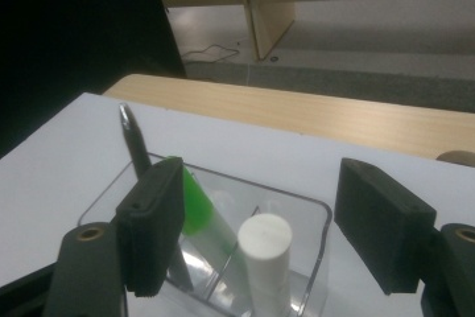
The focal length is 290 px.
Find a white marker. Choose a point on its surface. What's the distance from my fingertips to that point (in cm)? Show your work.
Where the fingertips would meet: at (257, 175), depth ≈ 11.2 cm
White marker: at (265, 246), depth ≈ 13.5 cm
Forward = object depth − fingertip depth = 13.5 − 11.2 = 2.3 cm
Right of the fingertips ≈ 0.6 cm
Down from the fingertips ≈ 3.5 cm
Distance = √(forward² + right² + down²) = √(2.3² + 0.6² + 3.5²) = 4.2 cm
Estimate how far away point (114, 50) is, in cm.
124.2
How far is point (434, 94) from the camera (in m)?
1.286
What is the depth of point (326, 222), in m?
0.136
